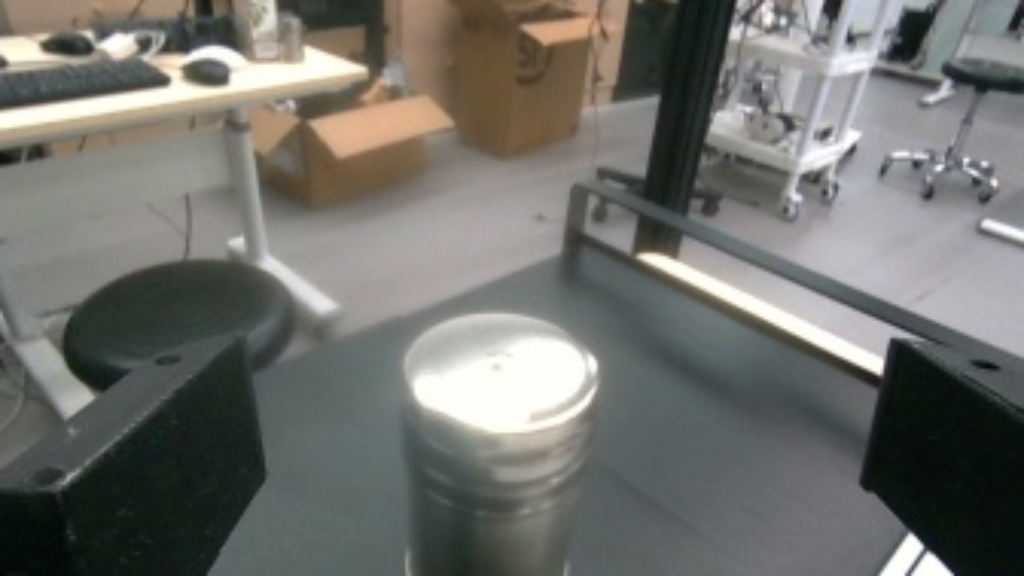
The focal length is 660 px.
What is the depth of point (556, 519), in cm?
13.8
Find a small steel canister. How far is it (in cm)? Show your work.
Position in the image: (501, 373)
Endpoints: (409, 489), (577, 489)
Apparent size = 577 - 409 = 168 px
Real size: about 3.5 cm
Distance = focal length * real size / apparent size = 660 * 3.5 / 168 = 13.8 cm
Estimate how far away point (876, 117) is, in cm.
360.3
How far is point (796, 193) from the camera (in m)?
2.624
